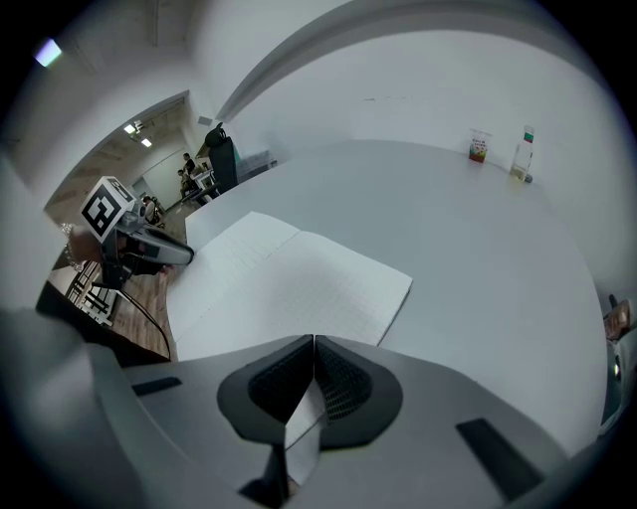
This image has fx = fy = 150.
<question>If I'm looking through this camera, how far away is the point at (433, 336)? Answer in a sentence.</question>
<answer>The distance between the lens and the point at (433, 336) is 92mm.</answer>
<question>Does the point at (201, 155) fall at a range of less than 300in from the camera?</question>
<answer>Yes</answer>
